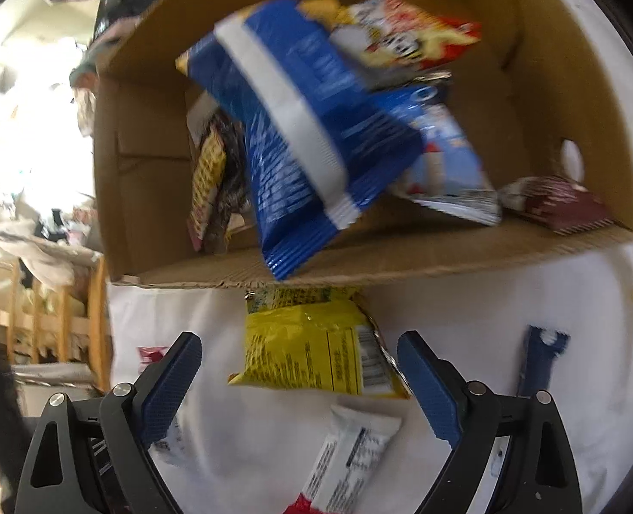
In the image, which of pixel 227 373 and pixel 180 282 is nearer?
pixel 180 282

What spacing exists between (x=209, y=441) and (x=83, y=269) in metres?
1.799

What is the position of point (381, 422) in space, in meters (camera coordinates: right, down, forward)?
(0.038, 0.093, 0.126)

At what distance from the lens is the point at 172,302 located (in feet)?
0.735

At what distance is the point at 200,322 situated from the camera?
0.204 metres

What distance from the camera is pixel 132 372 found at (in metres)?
0.236

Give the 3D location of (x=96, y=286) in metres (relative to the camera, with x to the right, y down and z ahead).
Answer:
(-1.216, 0.157, 1.085)

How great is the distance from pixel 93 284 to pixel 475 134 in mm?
1703

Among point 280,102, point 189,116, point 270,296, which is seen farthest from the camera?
point 189,116

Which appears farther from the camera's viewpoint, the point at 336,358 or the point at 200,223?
the point at 200,223

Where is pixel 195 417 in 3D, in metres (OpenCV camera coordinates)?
(-0.107, 0.146, 0.189)

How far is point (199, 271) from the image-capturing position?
0.137 m

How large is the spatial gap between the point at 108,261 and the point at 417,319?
202 millimetres

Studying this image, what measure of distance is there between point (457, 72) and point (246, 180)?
0.519 feet

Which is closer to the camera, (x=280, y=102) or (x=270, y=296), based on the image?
(x=280, y=102)

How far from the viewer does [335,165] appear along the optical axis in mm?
70

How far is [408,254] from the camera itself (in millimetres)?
84

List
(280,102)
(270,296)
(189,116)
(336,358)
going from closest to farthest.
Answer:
(280,102)
(336,358)
(270,296)
(189,116)

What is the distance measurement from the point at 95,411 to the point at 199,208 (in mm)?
156

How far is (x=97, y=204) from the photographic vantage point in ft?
0.441

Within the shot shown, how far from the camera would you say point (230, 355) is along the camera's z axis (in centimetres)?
18.5

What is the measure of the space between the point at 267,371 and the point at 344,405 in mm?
59

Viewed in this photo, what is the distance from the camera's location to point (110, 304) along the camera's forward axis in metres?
0.305
